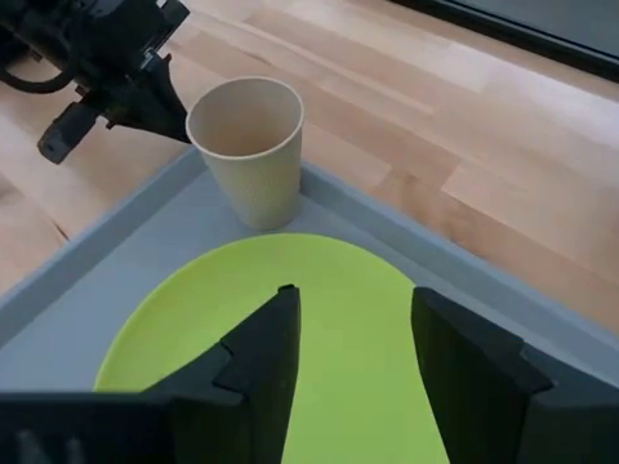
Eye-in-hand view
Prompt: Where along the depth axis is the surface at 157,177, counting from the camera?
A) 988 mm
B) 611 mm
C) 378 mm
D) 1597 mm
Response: C) 378 mm

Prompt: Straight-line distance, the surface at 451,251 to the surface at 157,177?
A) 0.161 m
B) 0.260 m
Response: B) 0.260 m

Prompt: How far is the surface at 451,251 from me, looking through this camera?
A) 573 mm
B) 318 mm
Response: B) 318 mm

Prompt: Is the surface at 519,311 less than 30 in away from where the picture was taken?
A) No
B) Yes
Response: B) Yes

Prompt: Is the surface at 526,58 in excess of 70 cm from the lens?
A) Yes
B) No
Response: B) No

